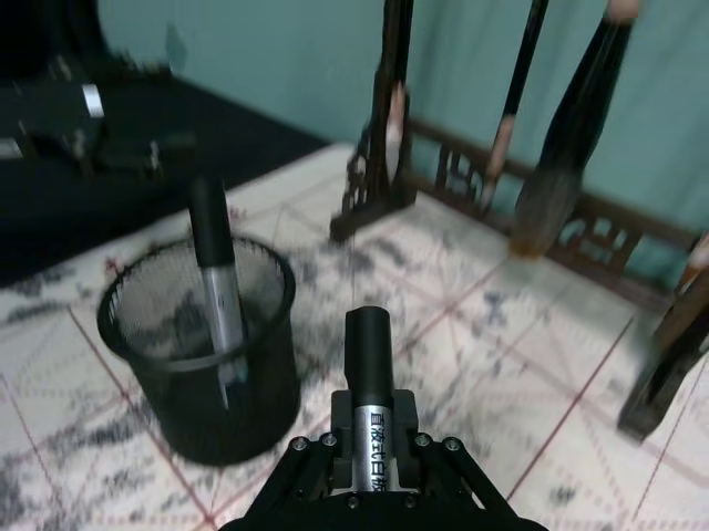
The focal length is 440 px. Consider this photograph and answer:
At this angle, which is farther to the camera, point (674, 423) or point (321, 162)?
point (321, 162)

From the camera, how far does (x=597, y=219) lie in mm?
256

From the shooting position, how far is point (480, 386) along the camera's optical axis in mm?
239

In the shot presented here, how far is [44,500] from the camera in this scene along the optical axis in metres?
0.197

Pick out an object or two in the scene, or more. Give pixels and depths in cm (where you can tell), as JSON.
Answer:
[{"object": "black mesh pen holder", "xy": [199, 344]}, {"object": "held marker", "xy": [368, 376], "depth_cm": 16.1}]

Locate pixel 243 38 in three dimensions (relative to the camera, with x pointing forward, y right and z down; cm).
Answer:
(55.3, -14.4, -29.4)

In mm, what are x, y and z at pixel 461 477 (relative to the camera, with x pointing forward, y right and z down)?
(131, 32, 64)

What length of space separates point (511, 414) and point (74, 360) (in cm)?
24.4

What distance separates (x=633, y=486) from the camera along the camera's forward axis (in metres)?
0.204

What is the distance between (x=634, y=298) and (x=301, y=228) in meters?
0.231

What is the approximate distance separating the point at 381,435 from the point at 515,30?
13.67 inches

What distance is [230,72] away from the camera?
602 mm

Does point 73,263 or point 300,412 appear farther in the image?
point 73,263

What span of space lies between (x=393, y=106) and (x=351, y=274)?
0.429 feet

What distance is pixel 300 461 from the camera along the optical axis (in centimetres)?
13.4

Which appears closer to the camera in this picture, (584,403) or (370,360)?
(370,360)

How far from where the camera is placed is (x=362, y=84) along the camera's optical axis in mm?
480

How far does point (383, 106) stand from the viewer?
327 millimetres
